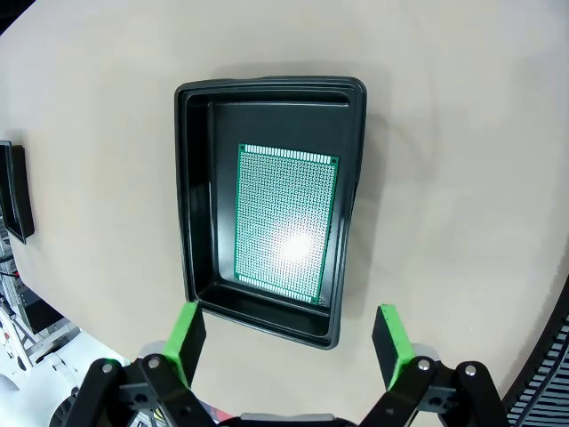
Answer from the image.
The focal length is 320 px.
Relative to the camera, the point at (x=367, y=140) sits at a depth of 8.0 inches.
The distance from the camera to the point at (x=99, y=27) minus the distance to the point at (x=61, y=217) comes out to -4.9 inches.
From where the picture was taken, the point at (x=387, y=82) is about 7.3 inches away.
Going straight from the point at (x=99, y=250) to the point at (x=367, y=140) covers 14.0 inches.
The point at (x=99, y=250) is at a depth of 14.6 inches.
